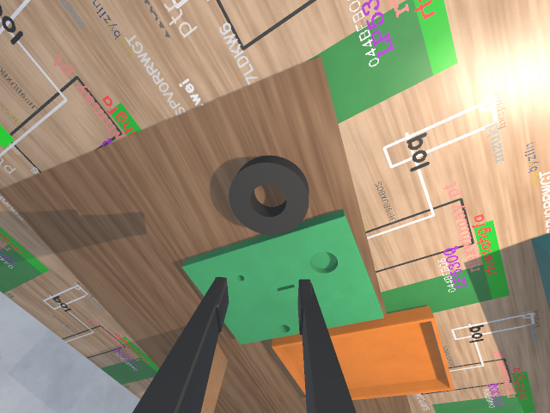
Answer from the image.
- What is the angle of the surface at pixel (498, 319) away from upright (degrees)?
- 90 deg
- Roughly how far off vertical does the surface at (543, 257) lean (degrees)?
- 0 deg
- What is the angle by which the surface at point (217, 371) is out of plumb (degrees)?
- 0 deg
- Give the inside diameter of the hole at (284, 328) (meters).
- 0.014 m
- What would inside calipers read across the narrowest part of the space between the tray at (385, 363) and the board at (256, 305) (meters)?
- 0.011 m
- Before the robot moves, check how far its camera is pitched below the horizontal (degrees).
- 61 deg
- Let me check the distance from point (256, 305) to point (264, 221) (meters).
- 0.120 m
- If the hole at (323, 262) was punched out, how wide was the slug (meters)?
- 0.028 m
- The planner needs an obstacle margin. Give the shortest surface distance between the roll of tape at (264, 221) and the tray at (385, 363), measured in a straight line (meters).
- 0.156 m
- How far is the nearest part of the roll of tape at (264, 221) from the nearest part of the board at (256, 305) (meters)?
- 0.006 m
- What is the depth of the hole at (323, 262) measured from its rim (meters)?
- 0.007 m
